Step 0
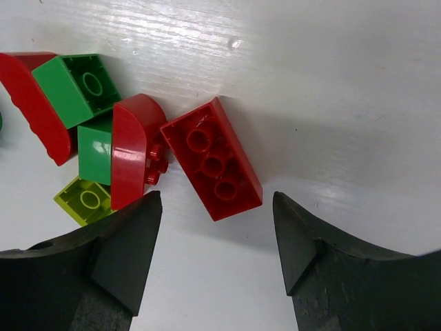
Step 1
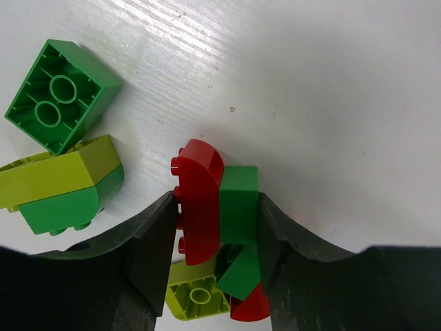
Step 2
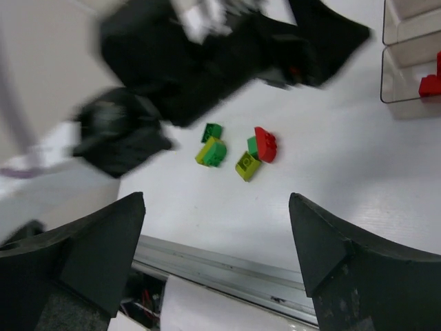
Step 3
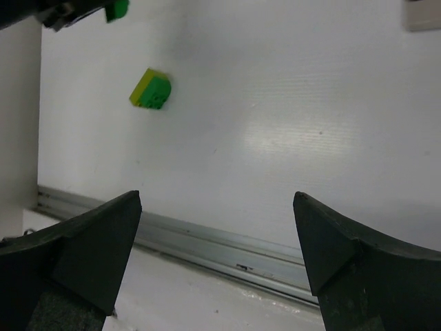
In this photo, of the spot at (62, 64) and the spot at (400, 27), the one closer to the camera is the spot at (400, 27).
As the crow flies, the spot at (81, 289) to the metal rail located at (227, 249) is 29.9 centimeters.
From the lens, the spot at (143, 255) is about 45.5 centimeters away.
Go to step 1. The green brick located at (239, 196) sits 13.1 centimeters from the camera.
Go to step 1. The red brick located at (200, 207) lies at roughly 13.6 centimeters from the camera.
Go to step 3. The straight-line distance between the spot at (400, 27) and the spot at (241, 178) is 23.3 centimeters.
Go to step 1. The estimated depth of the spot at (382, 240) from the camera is 17.0 centimeters.
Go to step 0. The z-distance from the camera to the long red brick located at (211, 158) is 14.7 centimeters.
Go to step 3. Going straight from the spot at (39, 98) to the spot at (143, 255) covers 56.6 centimeters.
